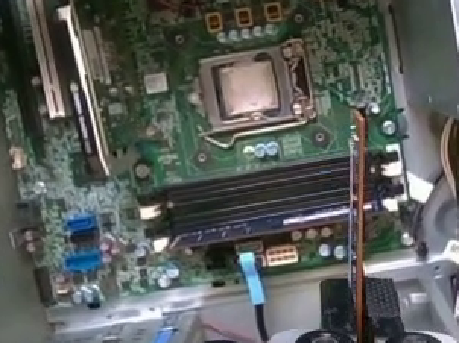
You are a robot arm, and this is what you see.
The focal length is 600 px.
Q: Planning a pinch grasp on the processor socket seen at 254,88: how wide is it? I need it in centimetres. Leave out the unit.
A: 6.7
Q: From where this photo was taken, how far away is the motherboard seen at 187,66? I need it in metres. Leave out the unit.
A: 0.376
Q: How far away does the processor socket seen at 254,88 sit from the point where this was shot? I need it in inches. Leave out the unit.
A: 14.6
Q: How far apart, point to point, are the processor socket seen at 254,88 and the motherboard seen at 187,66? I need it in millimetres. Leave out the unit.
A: 45
